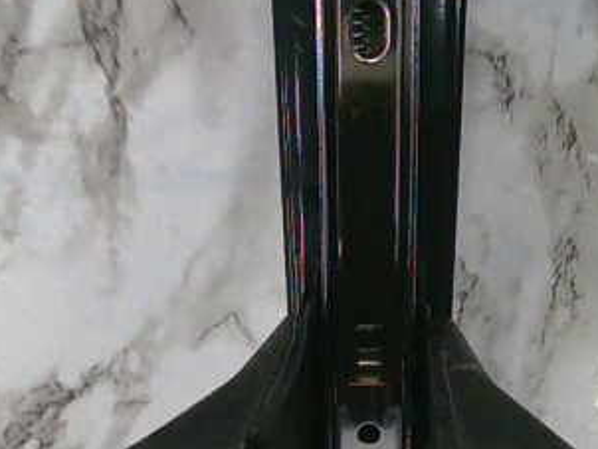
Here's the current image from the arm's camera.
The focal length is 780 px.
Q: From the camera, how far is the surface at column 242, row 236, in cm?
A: 21.8 centimetres
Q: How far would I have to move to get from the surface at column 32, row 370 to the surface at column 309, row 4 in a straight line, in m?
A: 0.171 metres
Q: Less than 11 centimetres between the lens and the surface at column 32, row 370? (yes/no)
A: No
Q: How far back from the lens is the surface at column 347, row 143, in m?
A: 0.123 metres
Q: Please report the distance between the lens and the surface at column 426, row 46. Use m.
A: 0.119 metres
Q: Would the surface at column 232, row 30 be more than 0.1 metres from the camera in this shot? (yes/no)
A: Yes
